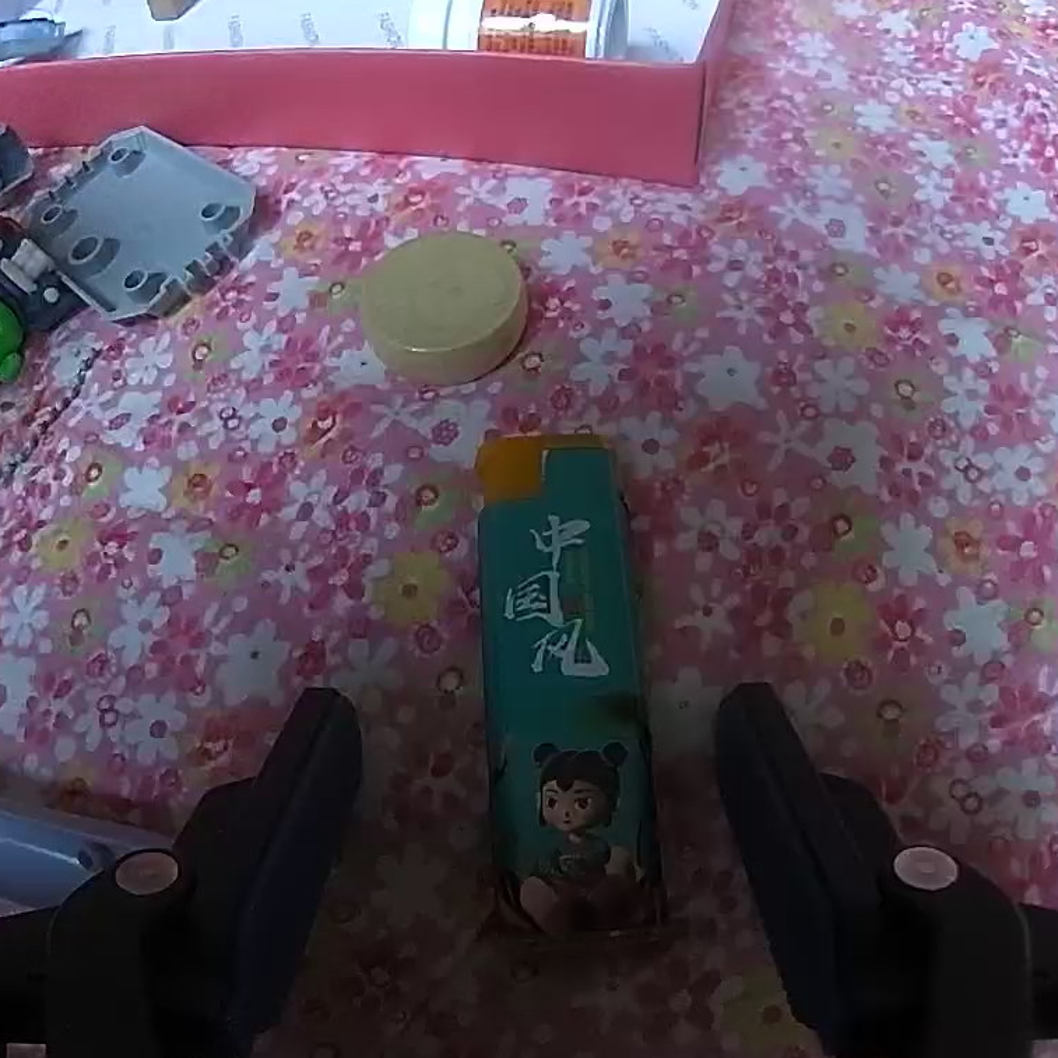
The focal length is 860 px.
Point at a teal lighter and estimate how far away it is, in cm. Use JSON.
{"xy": [566, 693], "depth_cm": 11.9}
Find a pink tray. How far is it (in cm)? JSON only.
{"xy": [319, 106], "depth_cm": 18.2}
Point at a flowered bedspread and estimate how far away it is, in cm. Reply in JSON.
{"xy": [962, 330], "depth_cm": 15.7}
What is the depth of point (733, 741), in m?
0.105
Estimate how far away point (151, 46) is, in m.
0.235
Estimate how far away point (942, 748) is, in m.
0.116
